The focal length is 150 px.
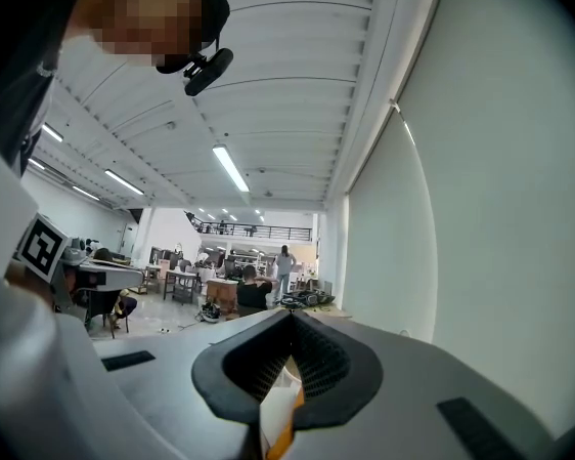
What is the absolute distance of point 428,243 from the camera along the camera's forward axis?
0.763m

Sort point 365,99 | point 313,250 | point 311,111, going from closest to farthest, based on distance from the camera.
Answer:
point 365,99 → point 311,111 → point 313,250

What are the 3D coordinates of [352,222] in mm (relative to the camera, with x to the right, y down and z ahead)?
(980, -112, 2247)

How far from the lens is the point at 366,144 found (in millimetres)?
1524

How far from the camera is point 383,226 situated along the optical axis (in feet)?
4.445

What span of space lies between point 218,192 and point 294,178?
1982 millimetres

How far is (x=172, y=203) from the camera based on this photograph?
389.5cm

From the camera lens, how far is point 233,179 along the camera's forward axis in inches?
96.04

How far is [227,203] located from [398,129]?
3.777 m

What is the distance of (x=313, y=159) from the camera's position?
231.9cm

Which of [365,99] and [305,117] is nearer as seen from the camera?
[365,99]

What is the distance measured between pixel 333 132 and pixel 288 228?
3065 millimetres

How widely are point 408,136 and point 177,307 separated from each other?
4573 millimetres

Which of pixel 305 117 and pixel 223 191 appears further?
pixel 223 191

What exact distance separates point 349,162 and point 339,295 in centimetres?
196.5

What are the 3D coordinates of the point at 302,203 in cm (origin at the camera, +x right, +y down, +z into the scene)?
(35.2, -63.6, 367.0)

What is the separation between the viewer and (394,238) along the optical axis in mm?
1152

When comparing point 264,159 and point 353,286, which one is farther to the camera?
point 264,159

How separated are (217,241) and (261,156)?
2905 mm

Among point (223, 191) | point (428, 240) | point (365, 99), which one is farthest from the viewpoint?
point (223, 191)

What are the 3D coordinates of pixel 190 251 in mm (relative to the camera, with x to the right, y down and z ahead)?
(-2804, 609, 4093)

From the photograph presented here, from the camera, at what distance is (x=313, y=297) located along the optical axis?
175.9 centimetres

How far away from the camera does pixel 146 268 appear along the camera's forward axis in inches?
131.38
